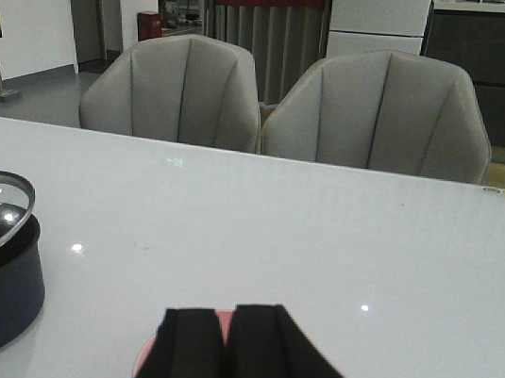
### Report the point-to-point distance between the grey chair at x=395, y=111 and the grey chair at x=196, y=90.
492 mm.

